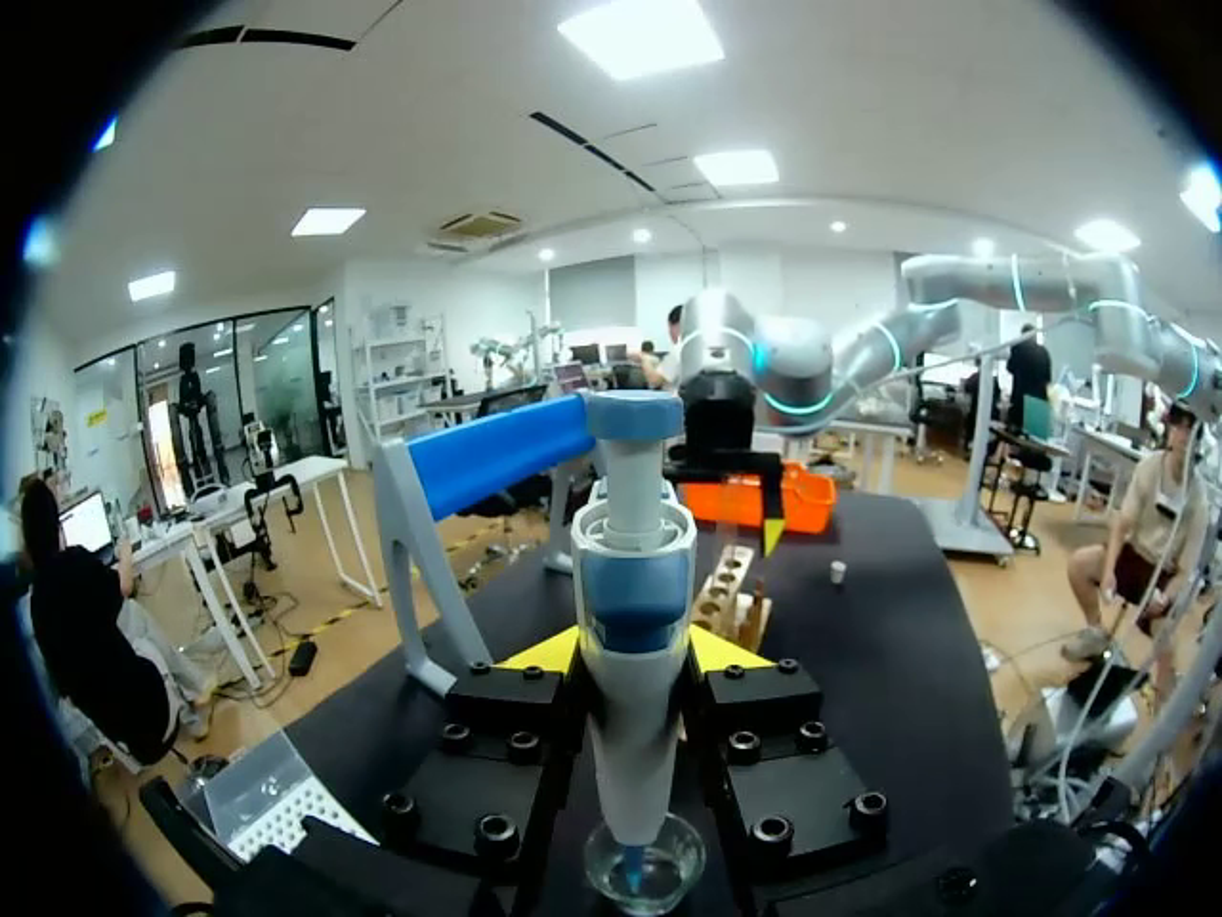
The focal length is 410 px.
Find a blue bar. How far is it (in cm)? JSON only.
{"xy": [472, 459], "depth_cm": 33.5}
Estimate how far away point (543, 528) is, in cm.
253.8
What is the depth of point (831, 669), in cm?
37.0
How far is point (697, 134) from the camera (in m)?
2.05
